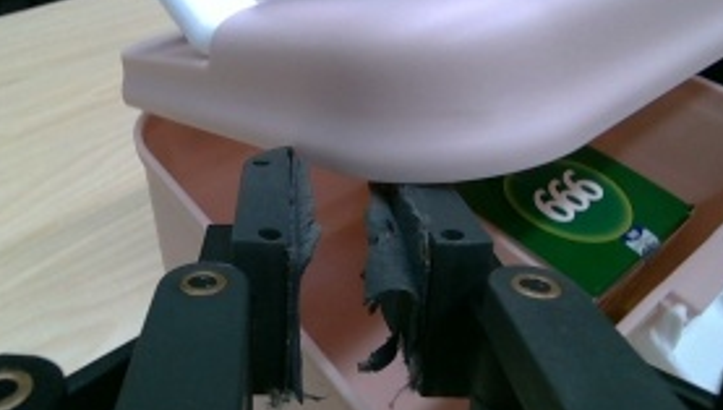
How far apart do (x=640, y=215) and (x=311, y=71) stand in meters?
0.206

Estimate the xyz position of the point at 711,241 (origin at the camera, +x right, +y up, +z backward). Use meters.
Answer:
(0.105, -0.011, -0.186)

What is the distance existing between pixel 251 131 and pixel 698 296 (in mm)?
127

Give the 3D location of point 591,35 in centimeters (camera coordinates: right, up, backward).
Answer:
(3.8, 2.9, -9.9)

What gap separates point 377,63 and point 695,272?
0.128 metres

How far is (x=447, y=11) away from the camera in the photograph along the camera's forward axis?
88 mm

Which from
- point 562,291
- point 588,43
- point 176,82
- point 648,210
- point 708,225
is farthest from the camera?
point 648,210

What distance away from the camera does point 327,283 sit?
304 millimetres

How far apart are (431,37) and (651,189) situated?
0.221 meters

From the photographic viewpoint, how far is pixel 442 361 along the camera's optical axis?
0.084m

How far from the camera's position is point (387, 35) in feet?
0.290

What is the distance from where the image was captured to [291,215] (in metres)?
0.087

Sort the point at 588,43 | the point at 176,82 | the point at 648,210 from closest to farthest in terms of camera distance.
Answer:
the point at 588,43
the point at 176,82
the point at 648,210

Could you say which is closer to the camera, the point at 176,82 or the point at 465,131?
the point at 465,131

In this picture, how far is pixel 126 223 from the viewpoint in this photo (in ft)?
1.054

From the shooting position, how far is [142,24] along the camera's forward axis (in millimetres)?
488

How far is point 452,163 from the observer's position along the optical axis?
0.308ft

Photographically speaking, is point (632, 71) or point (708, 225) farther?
point (708, 225)

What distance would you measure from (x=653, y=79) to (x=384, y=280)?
0.259 ft

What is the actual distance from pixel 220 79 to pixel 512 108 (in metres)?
0.081

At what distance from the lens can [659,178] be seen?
284 mm

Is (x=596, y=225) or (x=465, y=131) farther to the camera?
(x=596, y=225)

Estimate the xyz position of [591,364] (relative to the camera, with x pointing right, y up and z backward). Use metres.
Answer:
(0.023, -0.016, -0.062)
